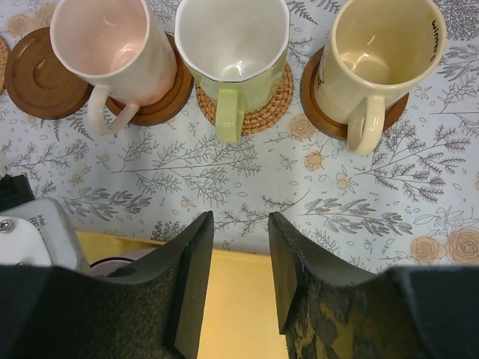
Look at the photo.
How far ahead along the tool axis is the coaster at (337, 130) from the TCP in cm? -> 15.3 cm.
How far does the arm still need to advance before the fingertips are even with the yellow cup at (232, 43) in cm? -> 20.5 cm.
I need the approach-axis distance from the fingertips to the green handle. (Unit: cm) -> 9.6 cm.
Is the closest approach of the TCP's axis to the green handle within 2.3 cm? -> Yes.
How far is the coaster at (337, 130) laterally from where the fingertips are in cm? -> Right 9.8 cm.
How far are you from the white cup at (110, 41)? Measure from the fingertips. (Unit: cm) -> 26.6 cm.
